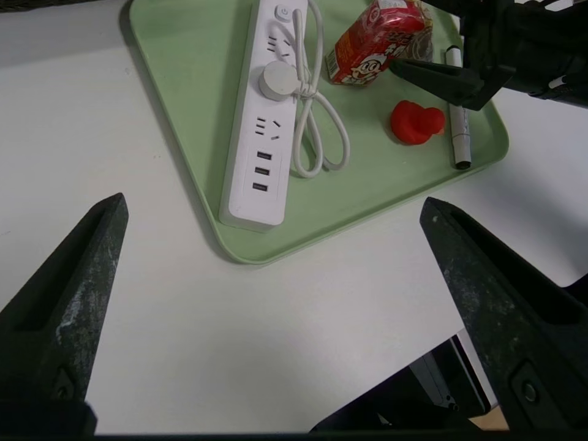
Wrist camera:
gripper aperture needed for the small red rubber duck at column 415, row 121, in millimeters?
52 mm
